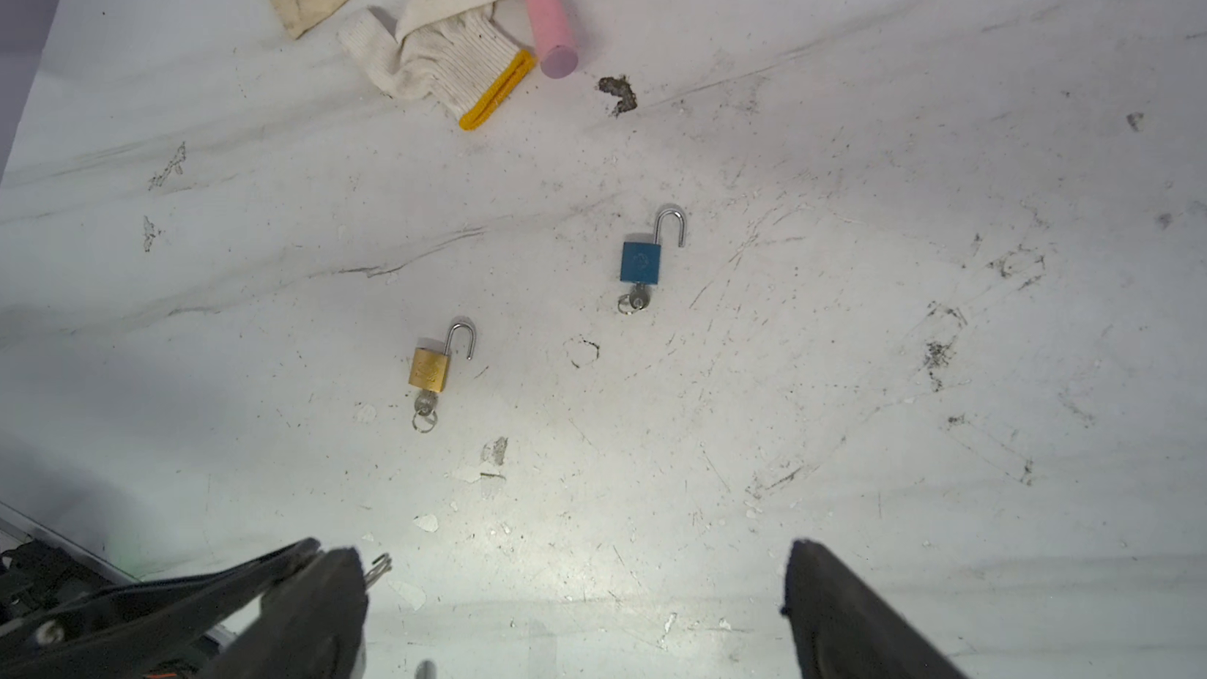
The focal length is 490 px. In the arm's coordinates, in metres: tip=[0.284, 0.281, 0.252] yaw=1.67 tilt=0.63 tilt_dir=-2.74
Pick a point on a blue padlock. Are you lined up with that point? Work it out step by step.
Blue padlock: at (639, 253)
Where the gripper would land if it went straight down: (639, 418)
Offset right in the image ≈ 0.003 m
Offset up in the image ≈ 0.100 m
Image right, in the arm's axes = (cos(yaw), sin(yaw)) = (cos(1.67), sin(1.67)) = (-0.099, 0.995)
Image up, in the arm's axes = (-sin(yaw), cos(yaw)) = (-0.995, -0.099)
Move = offset right × image right + offset up × image up = 0.003 × (-0.099, 0.995) + 0.100 × (-0.995, -0.099) = (-0.100, -0.007) m
Goal = tip + move = (0.284, 0.281) + (-0.100, -0.007) = (0.184, 0.274) m
Distance to move = √((-0.100)² + (-0.007)²) = 0.100 m
Lined up (within 0.02 m)? 0.100 ≥ 0.02, so no
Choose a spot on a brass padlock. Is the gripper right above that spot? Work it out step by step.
Brass padlock: at (428, 362)
Where the gripper would land if it went straight down: (639, 418)
Offset right in the image ≈ -0.143 m
Offset up in the image ≈ 0.034 m
Image right, in the arm's axes = (cos(yaw), sin(yaw)) = (cos(1.67), sin(1.67)) = (-0.099, 0.995)
Image up, in the arm's axes = (-sin(yaw), cos(yaw)) = (-0.995, -0.099)
Move = offset right × image right + offset up × image up = -0.143 × (-0.099, 0.995) + 0.034 × (-0.995, -0.099) = (-0.020, -0.146) m
Goal = tip + move = (0.284, 0.281) + (-0.020, -0.146) = (0.264, 0.135) m
Distance to move = √((-0.020)² + (-0.146)²) = 0.147 m
Lined up (within 0.02 m)? 0.147 ≥ 0.02, so no
